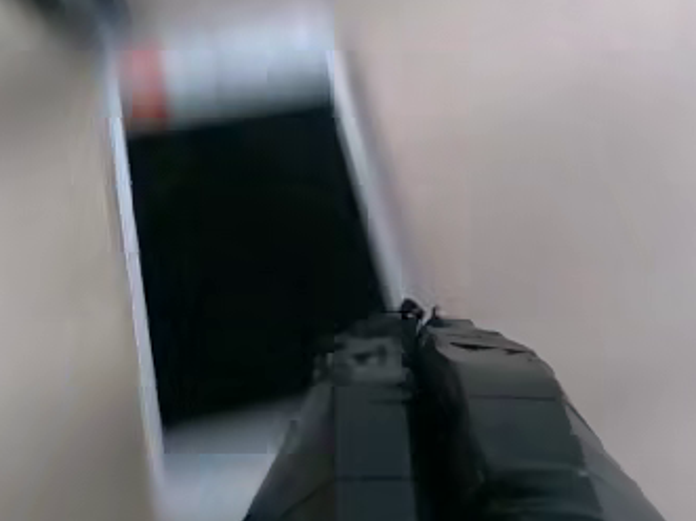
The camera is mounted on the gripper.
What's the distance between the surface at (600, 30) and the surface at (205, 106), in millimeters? About 98 mm apart.
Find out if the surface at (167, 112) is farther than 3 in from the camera yes
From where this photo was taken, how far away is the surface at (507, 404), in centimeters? Looks like 7.1 cm.
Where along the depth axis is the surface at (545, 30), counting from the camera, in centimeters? That's 20.8 cm.
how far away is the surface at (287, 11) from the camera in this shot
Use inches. Maybe 8.3 in.
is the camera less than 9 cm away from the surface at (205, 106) no
